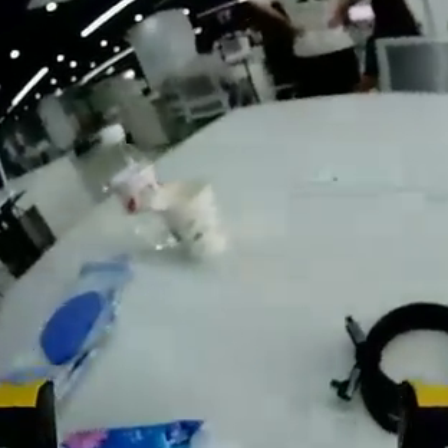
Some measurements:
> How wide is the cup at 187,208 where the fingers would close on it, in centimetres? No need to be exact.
6 centimetres.
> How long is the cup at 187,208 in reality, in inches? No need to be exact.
4 inches.
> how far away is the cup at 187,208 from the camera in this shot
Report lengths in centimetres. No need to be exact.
31 centimetres.
